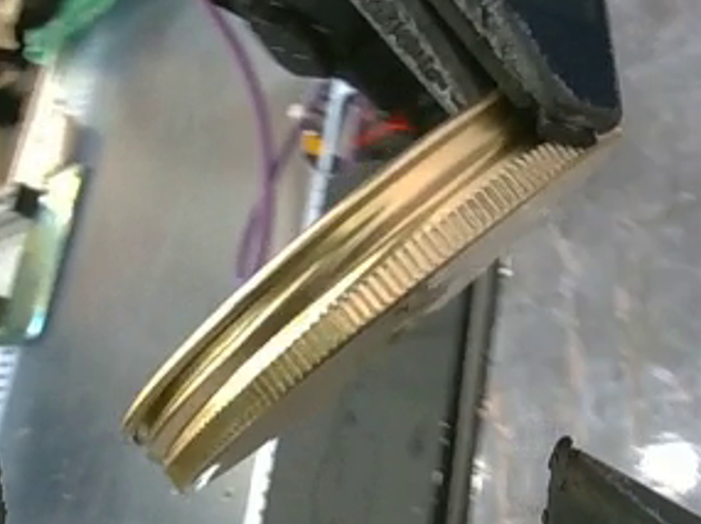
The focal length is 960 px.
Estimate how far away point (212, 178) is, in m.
0.678
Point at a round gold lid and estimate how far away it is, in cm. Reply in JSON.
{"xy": [424, 225], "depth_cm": 10.4}
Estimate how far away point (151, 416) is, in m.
0.119
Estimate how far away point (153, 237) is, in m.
0.714
